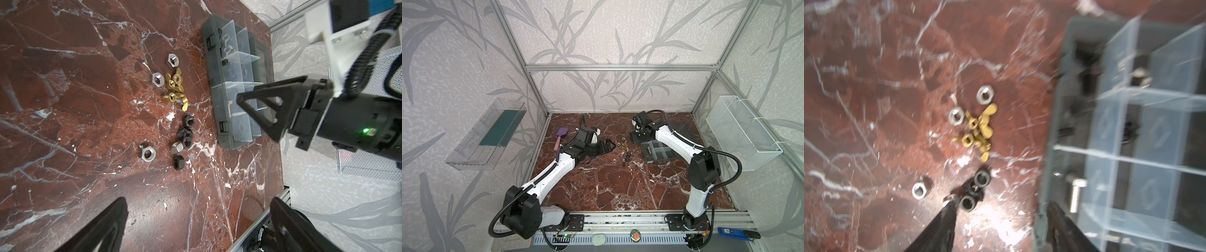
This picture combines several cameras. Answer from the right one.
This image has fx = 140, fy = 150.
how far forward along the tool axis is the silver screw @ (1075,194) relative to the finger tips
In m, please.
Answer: roughly 0.075m
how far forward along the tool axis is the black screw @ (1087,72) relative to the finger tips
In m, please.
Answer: roughly 0.149m
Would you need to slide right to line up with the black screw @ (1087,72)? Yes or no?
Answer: yes
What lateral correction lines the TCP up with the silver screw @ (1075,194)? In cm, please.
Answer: right 10.8cm
